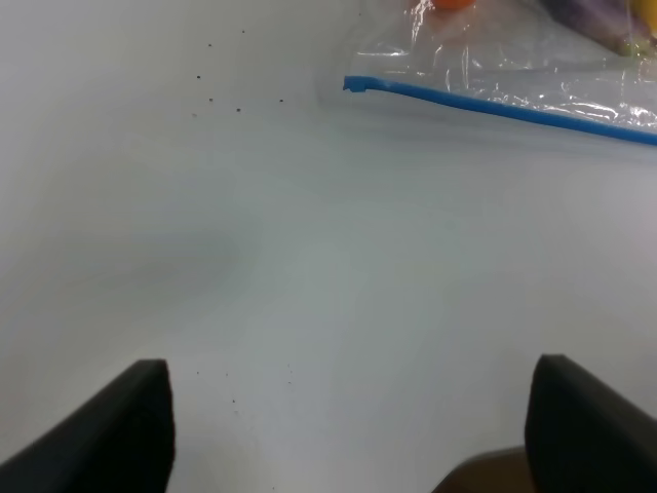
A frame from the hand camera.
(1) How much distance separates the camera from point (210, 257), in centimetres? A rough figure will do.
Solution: Approx. 33 cm.
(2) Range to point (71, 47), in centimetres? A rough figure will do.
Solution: Approx. 35 cm.
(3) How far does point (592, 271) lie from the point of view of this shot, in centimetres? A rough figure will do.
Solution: Approx. 35 cm.
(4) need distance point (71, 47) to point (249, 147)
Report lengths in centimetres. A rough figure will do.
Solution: Approx. 11 cm.
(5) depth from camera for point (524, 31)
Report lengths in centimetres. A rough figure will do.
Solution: Approx. 37 cm.
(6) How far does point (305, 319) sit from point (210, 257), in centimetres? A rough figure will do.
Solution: Approx. 6 cm.
